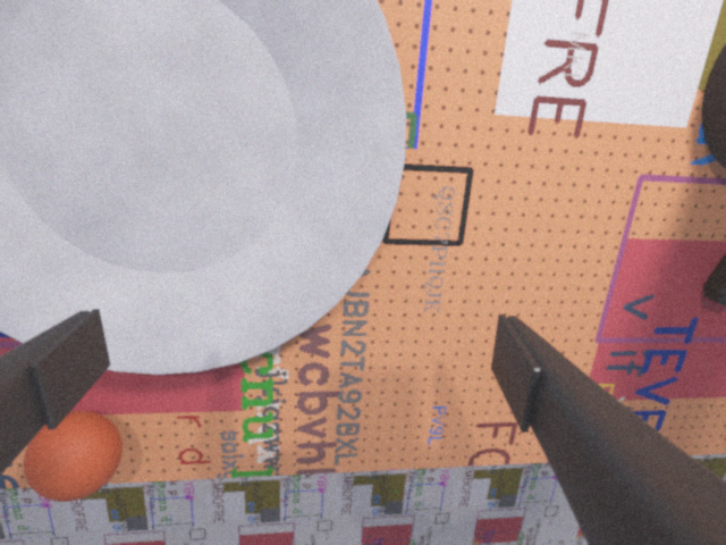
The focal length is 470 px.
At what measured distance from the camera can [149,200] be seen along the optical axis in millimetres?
217

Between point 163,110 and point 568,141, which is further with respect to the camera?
point 568,141

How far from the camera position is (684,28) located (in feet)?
0.744

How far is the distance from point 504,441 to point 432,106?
0.211 metres

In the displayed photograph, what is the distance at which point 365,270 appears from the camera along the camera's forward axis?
24.8 centimetres

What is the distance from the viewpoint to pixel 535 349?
0.109 meters

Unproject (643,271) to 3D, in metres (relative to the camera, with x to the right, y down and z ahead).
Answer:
(0.162, 0.000, 0.272)

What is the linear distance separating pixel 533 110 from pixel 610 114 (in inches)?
1.62

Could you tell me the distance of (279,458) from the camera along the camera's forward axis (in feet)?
0.928

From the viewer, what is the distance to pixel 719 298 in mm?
270

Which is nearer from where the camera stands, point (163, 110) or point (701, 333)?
point (163, 110)

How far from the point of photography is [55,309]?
219 millimetres

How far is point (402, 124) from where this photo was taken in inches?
8.12

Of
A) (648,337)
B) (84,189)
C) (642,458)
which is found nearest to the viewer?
(642,458)

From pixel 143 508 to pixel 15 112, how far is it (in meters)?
1.124

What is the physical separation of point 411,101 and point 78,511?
4.030 ft

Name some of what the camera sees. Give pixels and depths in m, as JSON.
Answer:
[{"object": "ball", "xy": [73, 457], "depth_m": 0.221}, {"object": "plate", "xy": [193, 169], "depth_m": 0.215}]

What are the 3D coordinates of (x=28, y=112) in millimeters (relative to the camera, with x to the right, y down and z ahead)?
(-141, -67, 198)
